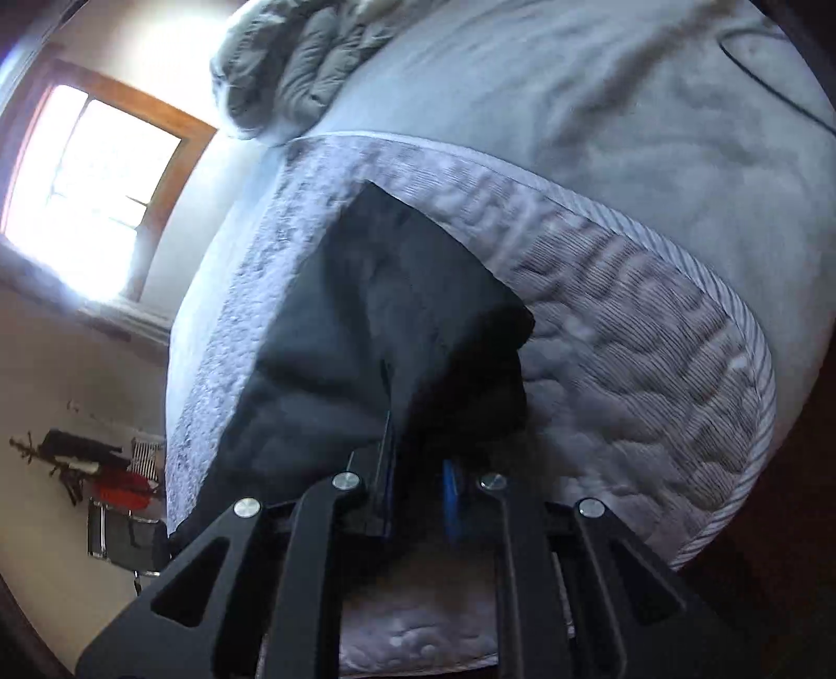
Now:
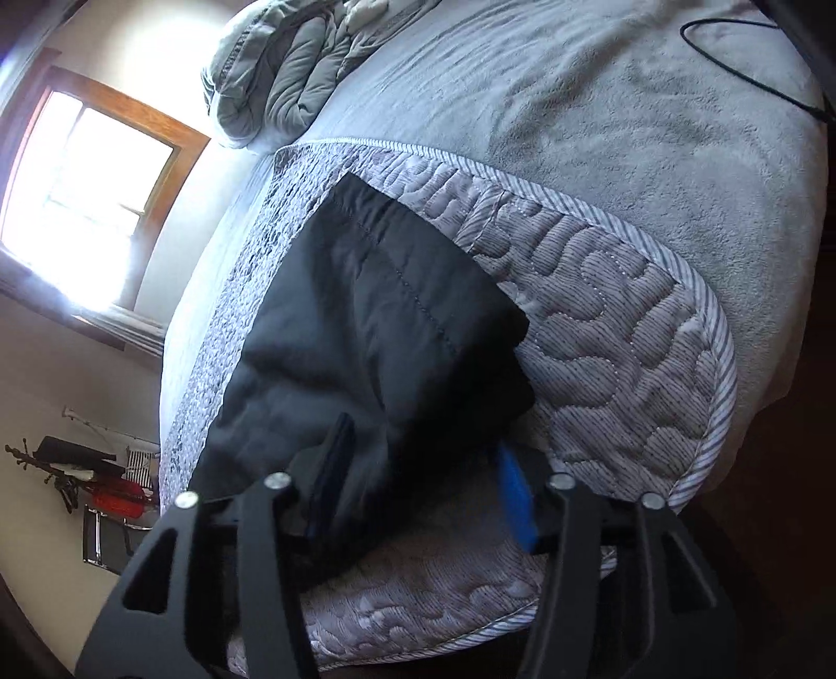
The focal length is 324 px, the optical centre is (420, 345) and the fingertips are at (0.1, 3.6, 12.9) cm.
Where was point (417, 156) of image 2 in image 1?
[452, 156]
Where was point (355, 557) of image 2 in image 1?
[378, 575]
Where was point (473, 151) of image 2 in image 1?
[515, 155]
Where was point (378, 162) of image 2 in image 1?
[406, 160]
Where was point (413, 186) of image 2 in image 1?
[449, 190]
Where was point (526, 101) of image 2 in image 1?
[568, 104]
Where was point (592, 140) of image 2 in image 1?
[641, 155]
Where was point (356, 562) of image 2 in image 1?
[378, 582]
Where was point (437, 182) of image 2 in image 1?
[476, 187]
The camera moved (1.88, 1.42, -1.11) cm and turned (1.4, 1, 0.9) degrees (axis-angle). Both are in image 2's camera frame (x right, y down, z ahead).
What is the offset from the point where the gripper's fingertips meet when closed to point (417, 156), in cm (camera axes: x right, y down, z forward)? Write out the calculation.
Match in image 1: (452, 156)
Lens distortion: too large to triangulate
Estimated depth: about 22.2 cm
Right of the camera: about -0.2 cm
Down from the camera: about -14.8 cm
Offset = (right, down, depth) - fingertips = (-0.2, -14.8, 22.2) - (0.1, 3.6, 12.9) = (-0.3, -18.4, 9.3) cm
Would closing now pinch that exact spot? no
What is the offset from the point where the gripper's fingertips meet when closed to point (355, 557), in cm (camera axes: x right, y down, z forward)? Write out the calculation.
Match in image 1: (378, 575)
Lens distortion: too large to triangulate
Estimated depth: about 15.0 cm
Right of the camera: about -3.6 cm
Down from the camera: about 11.8 cm
Offset = (right, down, depth) - fingertips = (-3.6, 11.8, 15.0) - (0.1, 3.6, 12.9) = (-3.7, 8.2, 2.1) cm
Would closing now pinch that exact spot? no
